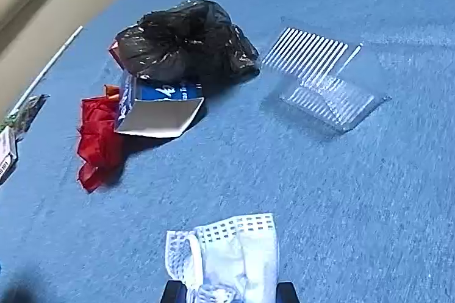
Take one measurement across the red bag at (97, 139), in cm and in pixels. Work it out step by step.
True size: about 3.7 cm
Opposite edges: (78, 139), (122, 139)
Apparent size = 122 - 78 = 44 px
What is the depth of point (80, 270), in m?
0.27
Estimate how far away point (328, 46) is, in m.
0.21
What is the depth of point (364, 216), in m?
0.19
